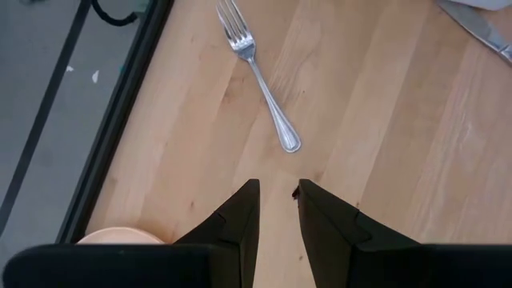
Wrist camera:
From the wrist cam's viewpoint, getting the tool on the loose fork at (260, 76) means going up.
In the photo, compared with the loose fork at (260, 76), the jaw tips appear lower.
